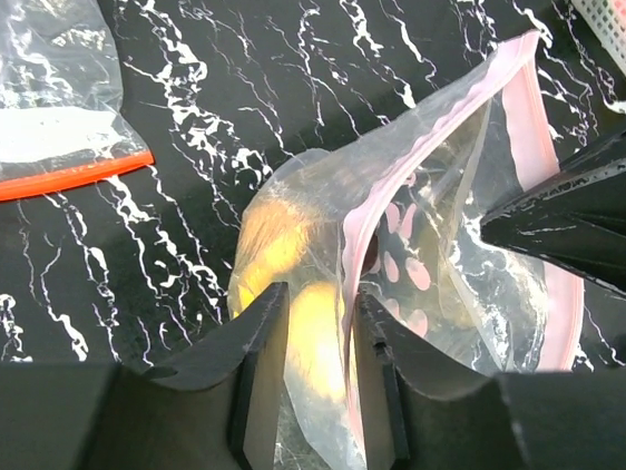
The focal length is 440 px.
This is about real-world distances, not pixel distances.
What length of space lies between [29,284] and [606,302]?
1.962 ft

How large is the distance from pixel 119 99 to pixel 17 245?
18.6 centimetres

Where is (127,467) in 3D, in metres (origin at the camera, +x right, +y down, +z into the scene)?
(-0.019, 0.024, 0.046)

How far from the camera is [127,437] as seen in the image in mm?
45

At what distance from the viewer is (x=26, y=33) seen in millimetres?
475

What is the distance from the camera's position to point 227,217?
0.457 metres

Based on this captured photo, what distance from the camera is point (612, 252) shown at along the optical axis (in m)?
0.149

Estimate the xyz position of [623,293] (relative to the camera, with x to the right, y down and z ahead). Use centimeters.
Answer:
(11.1, 2.1, 15.0)

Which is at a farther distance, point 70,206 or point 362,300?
point 70,206

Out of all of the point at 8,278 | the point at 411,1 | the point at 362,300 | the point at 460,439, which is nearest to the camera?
the point at 460,439

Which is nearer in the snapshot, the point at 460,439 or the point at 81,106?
the point at 460,439

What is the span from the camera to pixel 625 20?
43.0 cm

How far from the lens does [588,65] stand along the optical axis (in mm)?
482

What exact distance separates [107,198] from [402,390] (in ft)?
1.495

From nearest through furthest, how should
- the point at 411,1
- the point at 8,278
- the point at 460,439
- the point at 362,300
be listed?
the point at 460,439
the point at 362,300
the point at 8,278
the point at 411,1

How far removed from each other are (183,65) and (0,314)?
0.321 m

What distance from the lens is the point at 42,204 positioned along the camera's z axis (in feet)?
1.508

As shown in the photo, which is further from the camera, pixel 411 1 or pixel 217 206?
pixel 411 1

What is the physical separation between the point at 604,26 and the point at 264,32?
0.373 m

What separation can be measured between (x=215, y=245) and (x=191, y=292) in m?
0.053

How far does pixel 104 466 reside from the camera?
4.1 cm

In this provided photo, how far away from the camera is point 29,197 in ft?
1.512

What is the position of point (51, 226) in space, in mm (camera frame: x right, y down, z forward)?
(-271, -9, 456)
